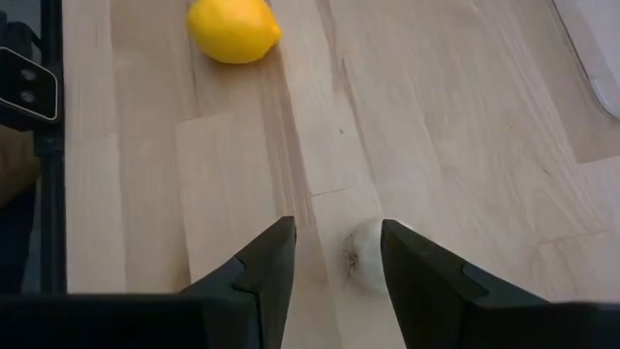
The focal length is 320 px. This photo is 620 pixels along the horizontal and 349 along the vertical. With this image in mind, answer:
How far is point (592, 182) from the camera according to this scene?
214 millimetres

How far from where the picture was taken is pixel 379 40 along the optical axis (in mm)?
249

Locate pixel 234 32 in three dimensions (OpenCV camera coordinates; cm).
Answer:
(-5.2, -9.9, 21.4)

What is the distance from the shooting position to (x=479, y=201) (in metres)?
0.217

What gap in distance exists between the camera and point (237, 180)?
232mm

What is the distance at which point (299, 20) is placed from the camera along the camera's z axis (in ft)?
0.845

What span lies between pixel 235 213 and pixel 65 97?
7.04 inches

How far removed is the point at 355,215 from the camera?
8.70 inches

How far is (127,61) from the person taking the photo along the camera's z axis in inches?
10.28

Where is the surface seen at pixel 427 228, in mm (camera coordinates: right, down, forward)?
(80, 35, 216)

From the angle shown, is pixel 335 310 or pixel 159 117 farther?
pixel 159 117

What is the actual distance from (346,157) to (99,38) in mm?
237

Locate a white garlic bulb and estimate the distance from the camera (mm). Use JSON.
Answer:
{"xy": [369, 261], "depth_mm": 215}

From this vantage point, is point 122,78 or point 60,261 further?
point 122,78

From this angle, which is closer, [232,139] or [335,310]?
[335,310]

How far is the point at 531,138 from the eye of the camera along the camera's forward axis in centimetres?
22.3

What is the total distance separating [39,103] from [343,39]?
236 millimetres

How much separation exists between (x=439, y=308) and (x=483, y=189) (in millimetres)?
176
